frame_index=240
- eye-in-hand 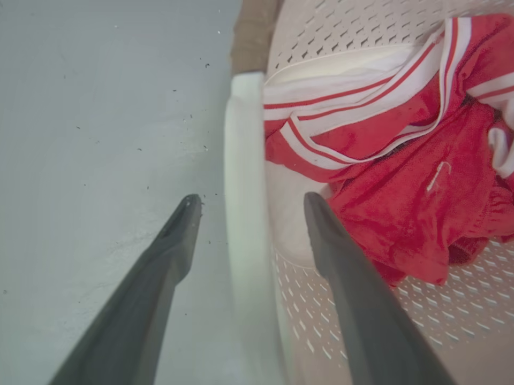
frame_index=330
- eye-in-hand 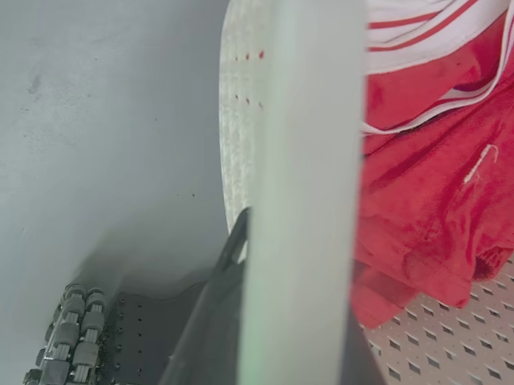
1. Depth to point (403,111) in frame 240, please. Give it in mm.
About 209 millimeters.
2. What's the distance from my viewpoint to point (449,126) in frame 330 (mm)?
About 198 millimeters.
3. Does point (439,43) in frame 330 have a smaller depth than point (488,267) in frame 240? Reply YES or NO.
YES.
